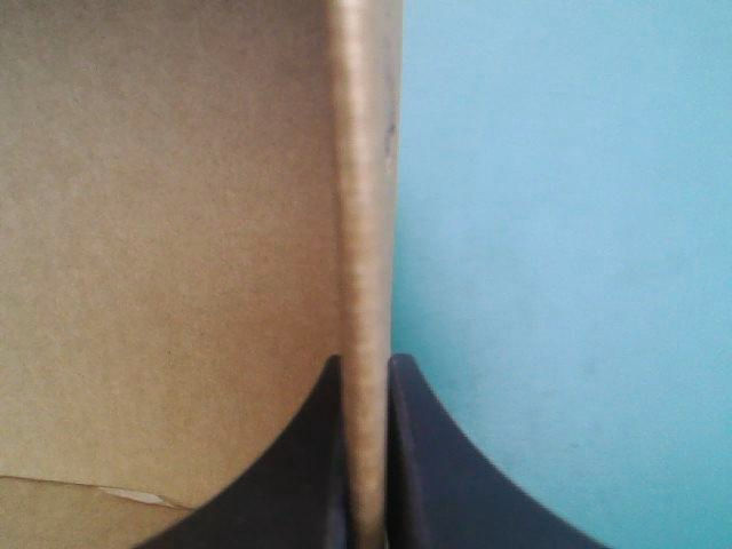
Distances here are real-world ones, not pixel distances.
Question: Give me the direct distance from the point at column 375, row 510 to the point at column 653, row 410.
Answer: 25.8 centimetres

Question: How far off is the point at column 697, row 224 from whoever took this picture?
Answer: 29.9 centimetres

Question: Judging from the image, how far is the point at column 630, row 177 from the point at column 639, row 126?
Answer: 2.9 centimetres

Question: Estimate depth: the point at column 630, row 177.
Answer: 30.6 centimetres

Question: depth check: the point at column 639, row 126 vs the point at column 375, row 510, which is farther
Answer: the point at column 639, row 126

Question: What distance is the point at column 628, row 265 from the camera at?
Answer: 30.2 centimetres

Question: distance camera the point at column 653, row 410
Answer: 29.3 centimetres

